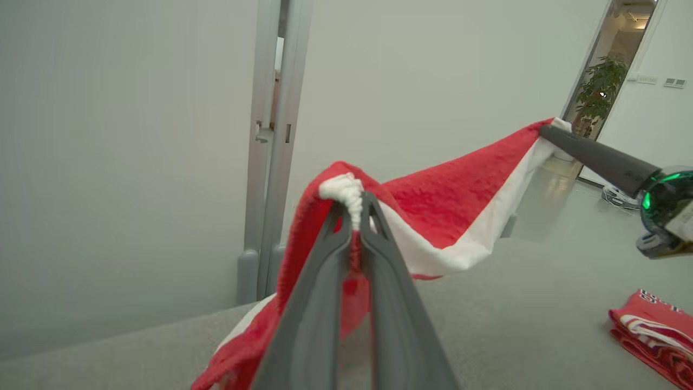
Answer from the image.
Guess how far the surface at [79, 166] is from the lens.
35.2 centimeters.
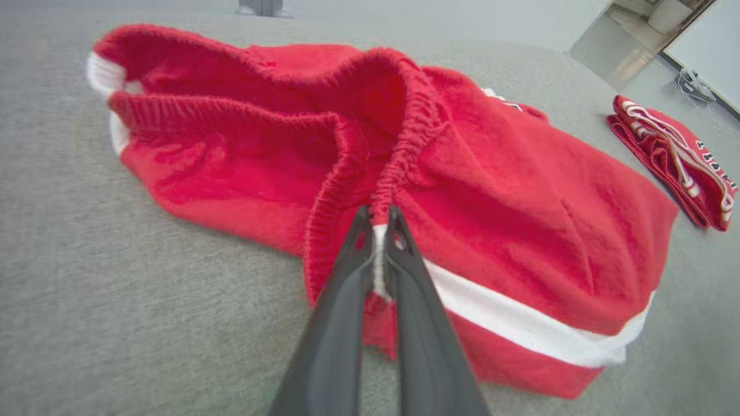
Guess how far the surface at [673, 49] is from the lens.
277.9 centimeters.
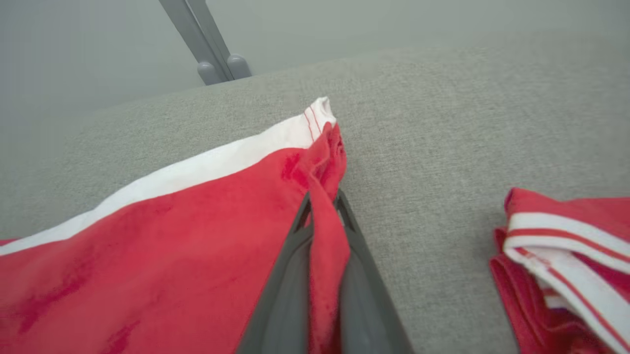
Guess how far the surface at [186, 114] is from the lens.
23.0 centimeters.
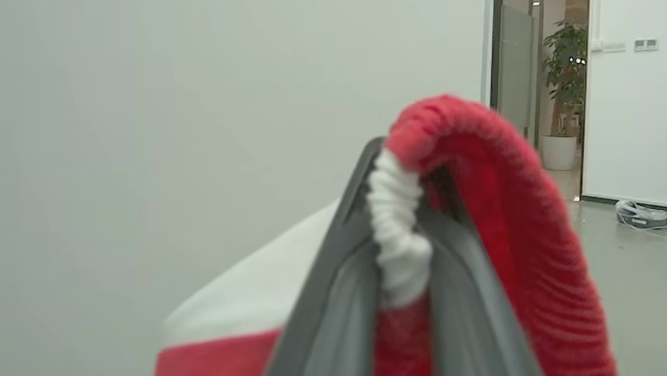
Guess how far the surface at [362, 94] is from the lens.
82.4 centimeters.
